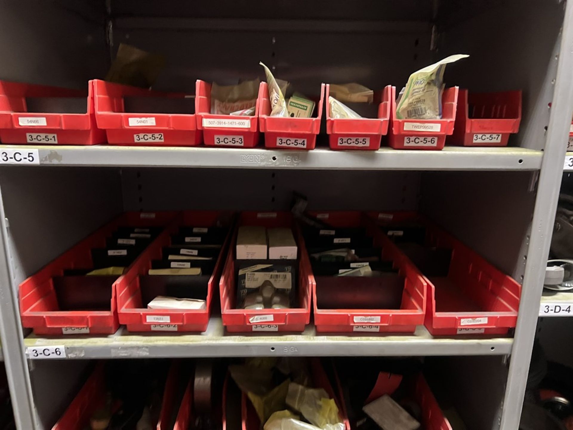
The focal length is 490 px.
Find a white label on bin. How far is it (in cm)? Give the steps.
Location: (227, 122)
Edges: (202, 121), (250, 123)
Span in the image = √((250 − 202)² + (123 − 121)²) = 48 px
True span ≈ 8.5 cm
Distance from the camera = focal length × true span / span in the image = 490 × 8.5 / 48 = 86.8 cm
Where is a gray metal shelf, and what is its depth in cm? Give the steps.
Location: (272, 344)
Edges: (24, 341), (508, 344)
Span in the image = √((508 − 24)² + (344 − 341)²) = 484 px
True span ≈ 93.6 cm
Distance from the camera = focal length × true span / span in the image = 490 × 93.6 / 484 = 94.8 cm
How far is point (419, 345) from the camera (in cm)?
95.1
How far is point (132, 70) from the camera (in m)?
1.129
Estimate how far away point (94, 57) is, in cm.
125.3
